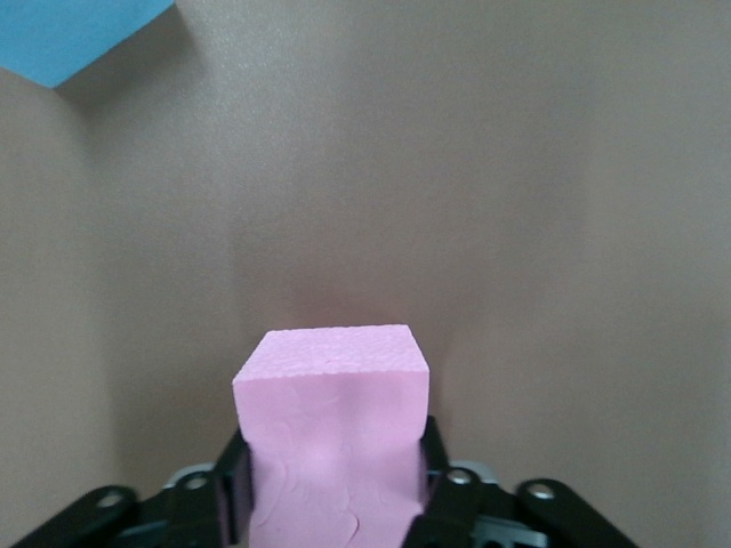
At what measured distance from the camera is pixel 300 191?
7.14 inches

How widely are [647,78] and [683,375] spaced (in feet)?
0.43

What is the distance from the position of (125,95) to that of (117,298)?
8.2 cm

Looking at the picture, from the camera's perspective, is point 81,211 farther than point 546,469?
No

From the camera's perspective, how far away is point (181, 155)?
6.98 inches

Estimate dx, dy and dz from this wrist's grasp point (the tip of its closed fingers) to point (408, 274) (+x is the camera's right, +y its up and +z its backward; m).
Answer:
(0.028, 0.060, -0.024)

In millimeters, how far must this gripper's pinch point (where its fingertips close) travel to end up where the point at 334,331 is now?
40

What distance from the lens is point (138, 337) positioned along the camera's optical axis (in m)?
0.18

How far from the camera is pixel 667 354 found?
0.20 metres

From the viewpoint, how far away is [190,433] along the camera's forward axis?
18.9 cm

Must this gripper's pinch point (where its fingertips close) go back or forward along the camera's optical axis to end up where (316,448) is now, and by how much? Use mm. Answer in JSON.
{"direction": "back", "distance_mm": 32}

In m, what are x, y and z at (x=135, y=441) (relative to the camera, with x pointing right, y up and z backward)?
(-0.100, -0.071, -0.188)

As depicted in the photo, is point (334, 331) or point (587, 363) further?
point (587, 363)

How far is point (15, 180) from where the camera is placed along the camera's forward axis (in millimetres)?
176

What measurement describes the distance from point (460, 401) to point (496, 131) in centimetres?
11.7

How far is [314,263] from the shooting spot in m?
0.19

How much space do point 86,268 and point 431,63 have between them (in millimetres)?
164

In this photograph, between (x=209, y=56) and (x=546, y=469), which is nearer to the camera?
(x=209, y=56)

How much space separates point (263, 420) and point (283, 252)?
0.08 metres

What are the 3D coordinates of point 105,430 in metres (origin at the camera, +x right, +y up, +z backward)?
(-0.112, -0.066, -0.187)

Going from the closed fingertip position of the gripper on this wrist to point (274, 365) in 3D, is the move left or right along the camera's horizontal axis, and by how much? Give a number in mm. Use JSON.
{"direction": "left", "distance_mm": 18}

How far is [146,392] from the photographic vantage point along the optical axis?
0.610 ft

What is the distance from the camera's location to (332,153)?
0.18m

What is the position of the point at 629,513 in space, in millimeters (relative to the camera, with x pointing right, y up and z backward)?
(125, -113, -209)

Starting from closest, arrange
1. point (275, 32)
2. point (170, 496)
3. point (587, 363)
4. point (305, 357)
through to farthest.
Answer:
point (170, 496), point (305, 357), point (275, 32), point (587, 363)

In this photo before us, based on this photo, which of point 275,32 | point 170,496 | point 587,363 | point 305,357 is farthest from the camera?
point 587,363

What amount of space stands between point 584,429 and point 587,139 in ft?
0.42
